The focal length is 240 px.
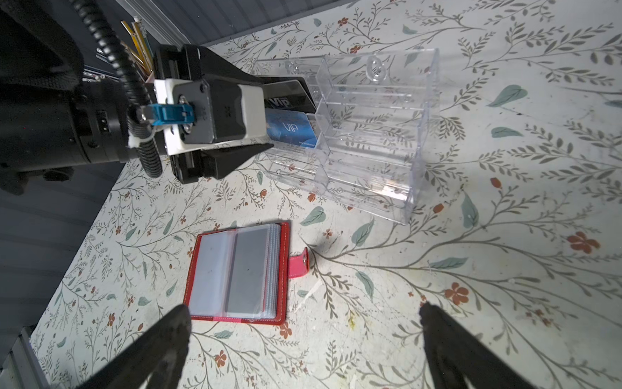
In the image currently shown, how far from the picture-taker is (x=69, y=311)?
0.441m

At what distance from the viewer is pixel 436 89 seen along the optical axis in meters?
0.262

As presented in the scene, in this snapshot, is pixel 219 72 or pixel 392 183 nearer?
pixel 219 72

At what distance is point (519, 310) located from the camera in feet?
0.571

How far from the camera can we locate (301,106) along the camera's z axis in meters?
0.235

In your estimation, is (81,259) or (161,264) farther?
(81,259)

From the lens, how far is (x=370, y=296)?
22.2 cm

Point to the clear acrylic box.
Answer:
[384,154]

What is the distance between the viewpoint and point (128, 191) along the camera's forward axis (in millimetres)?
509

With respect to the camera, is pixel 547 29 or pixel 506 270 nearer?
pixel 506 270

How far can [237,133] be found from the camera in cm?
12.8

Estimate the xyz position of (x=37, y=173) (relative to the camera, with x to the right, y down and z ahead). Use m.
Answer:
(-0.180, -0.013, 0.153)

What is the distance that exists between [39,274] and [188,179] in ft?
1.977

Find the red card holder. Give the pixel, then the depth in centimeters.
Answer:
(238, 273), 28.1 centimeters

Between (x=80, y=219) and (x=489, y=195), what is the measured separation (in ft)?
2.564

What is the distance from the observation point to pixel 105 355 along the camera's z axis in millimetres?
356

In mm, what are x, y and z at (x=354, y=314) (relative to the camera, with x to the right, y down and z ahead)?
(40, 104, 223)

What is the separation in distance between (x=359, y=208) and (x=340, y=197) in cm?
2.7

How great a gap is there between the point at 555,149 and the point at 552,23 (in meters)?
0.135
